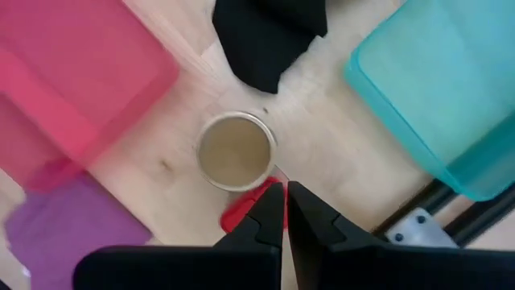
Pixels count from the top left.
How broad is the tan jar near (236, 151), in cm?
5.5 cm
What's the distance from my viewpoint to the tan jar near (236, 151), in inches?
7.3 in
